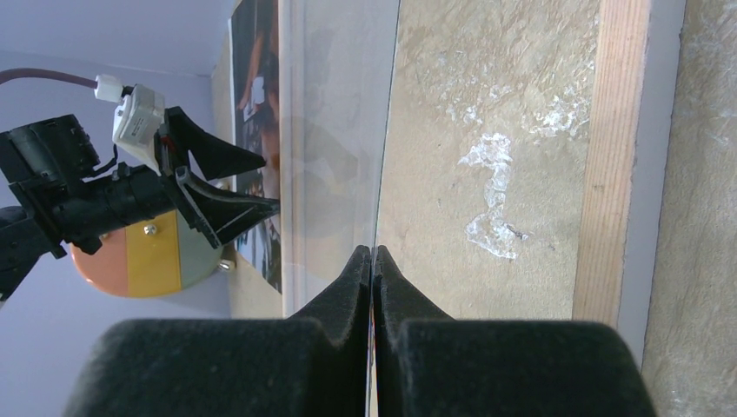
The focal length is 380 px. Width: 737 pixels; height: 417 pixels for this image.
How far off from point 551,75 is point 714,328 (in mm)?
104

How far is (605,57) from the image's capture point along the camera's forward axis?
113mm

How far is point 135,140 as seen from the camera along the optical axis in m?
0.324

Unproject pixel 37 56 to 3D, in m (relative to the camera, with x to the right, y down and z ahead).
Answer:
(-0.676, -0.318, 0.747)

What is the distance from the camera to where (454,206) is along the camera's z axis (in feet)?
0.669

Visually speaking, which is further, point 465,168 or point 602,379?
point 465,168

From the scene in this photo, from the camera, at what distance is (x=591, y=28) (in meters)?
0.137

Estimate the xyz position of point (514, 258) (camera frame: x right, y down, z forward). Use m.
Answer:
(0.064, 0.020, 0.172)

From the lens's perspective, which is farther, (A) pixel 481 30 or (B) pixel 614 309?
(A) pixel 481 30

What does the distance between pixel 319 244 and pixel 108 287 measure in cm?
46.8

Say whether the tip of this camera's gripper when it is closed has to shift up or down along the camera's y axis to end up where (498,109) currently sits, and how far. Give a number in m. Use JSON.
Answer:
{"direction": "up", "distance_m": 0.064}

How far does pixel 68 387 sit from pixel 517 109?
88.7cm

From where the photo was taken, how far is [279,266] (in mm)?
458

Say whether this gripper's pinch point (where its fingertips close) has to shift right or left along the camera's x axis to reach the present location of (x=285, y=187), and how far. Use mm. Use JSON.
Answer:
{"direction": "left", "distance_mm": 90}

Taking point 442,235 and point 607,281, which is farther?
point 442,235

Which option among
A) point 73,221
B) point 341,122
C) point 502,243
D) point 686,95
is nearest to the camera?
point 686,95

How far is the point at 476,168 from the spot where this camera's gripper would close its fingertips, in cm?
7.5

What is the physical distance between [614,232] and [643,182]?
1.8 cm

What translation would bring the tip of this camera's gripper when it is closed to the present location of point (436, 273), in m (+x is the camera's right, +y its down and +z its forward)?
(0.037, 0.019, 0.069)

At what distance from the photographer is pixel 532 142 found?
0.161 meters

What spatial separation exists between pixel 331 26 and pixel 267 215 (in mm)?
207

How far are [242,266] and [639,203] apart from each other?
0.655 meters

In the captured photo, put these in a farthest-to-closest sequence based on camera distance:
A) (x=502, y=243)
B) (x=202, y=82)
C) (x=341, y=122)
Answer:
(x=202, y=82) → (x=341, y=122) → (x=502, y=243)

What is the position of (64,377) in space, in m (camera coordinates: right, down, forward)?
(-0.568, 0.297, 0.681)

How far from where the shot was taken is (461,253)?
0.201m

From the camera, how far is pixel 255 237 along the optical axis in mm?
560

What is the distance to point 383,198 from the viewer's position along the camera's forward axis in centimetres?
26.1
